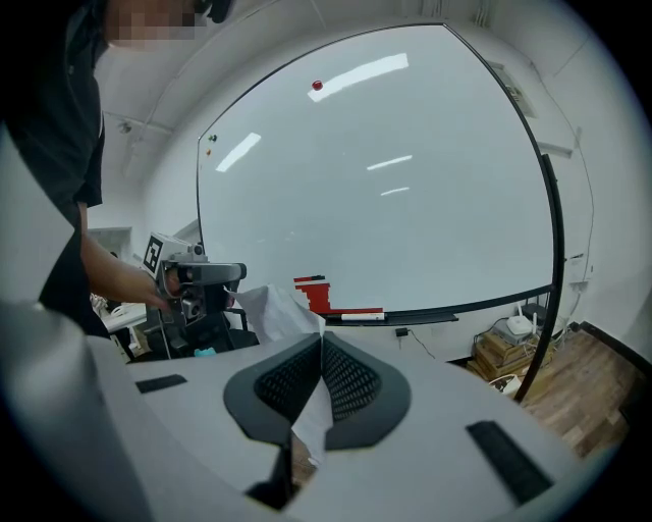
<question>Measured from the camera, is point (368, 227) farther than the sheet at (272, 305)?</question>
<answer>yes</answer>
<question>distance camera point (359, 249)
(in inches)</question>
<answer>13.7 inches.</answer>
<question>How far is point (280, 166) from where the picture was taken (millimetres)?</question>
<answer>Around 391 millimetres.</answer>
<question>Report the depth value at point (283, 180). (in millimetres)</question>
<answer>Roughly 394 millimetres.</answer>
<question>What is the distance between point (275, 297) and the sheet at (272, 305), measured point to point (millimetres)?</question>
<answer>~9 millimetres</answer>
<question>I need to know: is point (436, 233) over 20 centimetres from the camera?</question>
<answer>yes</answer>
